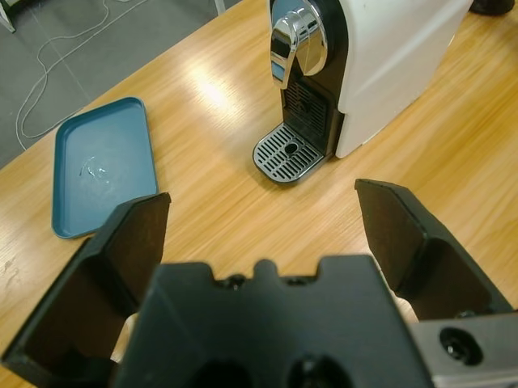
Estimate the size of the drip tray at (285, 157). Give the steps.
Actual span: about 7.1 cm
Edge pixels: (266, 174), (302, 139)
Apparent span = sqrt((302 - 266)^2 + (174 - 139)^2) = 50 px
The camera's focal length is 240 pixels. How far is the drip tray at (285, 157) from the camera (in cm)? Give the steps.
Distance = focal length * actual span / apparent span = 240 * 7.1 / 50 = 34.1 cm
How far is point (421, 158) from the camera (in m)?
0.328
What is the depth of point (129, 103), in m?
0.436
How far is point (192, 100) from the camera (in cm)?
42.6
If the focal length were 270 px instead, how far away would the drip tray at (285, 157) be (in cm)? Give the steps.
Distance = focal length * actual span / apparent span = 270 * 7.1 / 50 = 38.3 cm
